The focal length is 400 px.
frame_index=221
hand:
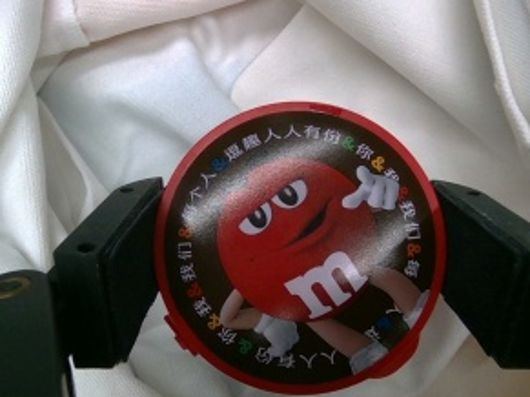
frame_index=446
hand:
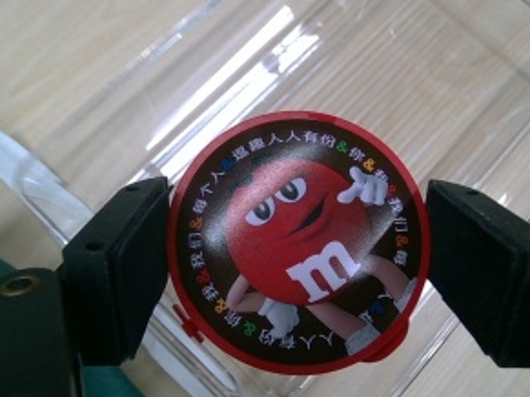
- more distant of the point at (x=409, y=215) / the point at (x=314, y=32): the point at (x=314, y=32)
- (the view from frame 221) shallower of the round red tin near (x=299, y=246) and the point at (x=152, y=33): the round red tin near (x=299, y=246)
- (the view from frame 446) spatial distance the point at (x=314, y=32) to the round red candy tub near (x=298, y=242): 0.21 m
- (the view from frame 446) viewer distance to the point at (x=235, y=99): 0.24 m
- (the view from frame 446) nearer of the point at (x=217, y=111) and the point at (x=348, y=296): the point at (x=348, y=296)
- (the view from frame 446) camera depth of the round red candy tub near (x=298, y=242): 0.09 m
